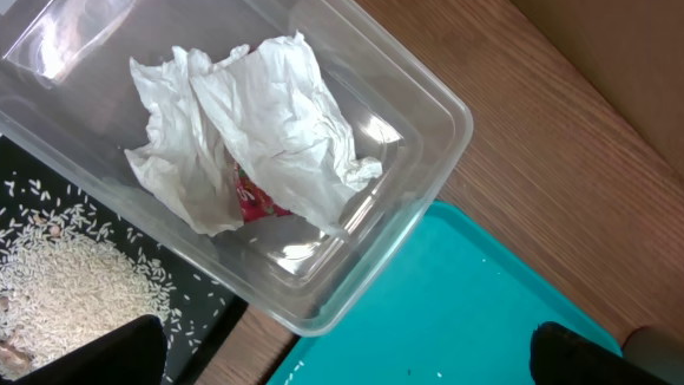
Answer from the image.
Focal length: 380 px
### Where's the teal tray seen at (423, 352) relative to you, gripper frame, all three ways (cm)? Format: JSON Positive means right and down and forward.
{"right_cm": 6.8, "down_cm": 21.5, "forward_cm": 19.2}

